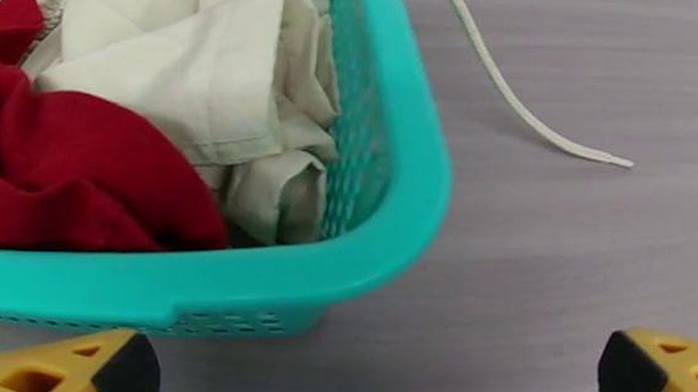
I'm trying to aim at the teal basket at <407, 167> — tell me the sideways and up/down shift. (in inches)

Right 0.4 inches, up 0.6 inches

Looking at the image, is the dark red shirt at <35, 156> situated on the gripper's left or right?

Left

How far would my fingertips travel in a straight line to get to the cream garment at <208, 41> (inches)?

5.5 inches

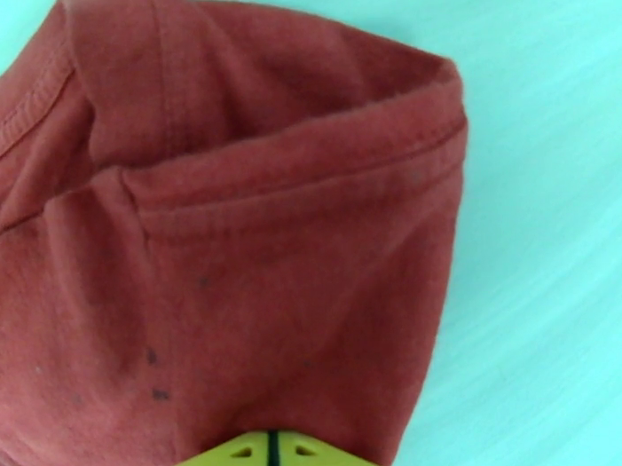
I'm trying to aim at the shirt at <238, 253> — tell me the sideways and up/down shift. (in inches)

Left 0.4 inches, up 2.0 inches

